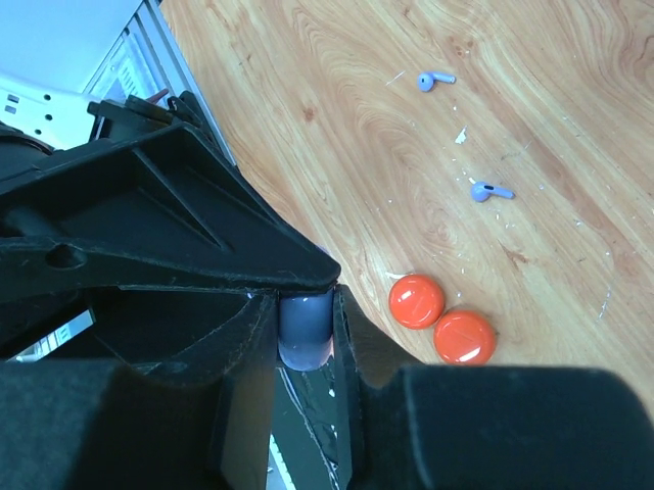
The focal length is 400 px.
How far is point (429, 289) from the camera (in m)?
0.346
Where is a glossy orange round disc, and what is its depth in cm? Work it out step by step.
Pixel: (416, 301)
Endpoints: (396, 282), (436, 321)
Apparent size = √((436 − 396)² + (321 − 282)²) = 56 px
Physical size ≈ 4.7 cm
Distance = focal length × physical size ÷ apparent size = 400 × 4.7 ÷ 56 = 33.6 cm
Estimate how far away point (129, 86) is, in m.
0.637
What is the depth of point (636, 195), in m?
0.287
